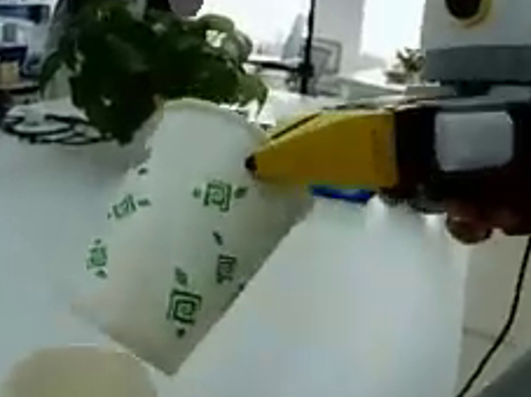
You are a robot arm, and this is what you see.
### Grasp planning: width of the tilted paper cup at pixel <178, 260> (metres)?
0.057m, roughly.

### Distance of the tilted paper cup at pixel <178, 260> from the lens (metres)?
Maybe 0.159m.

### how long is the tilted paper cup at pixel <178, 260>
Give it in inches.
I'd put the tilted paper cup at pixel <178, 260> at 3.4in.

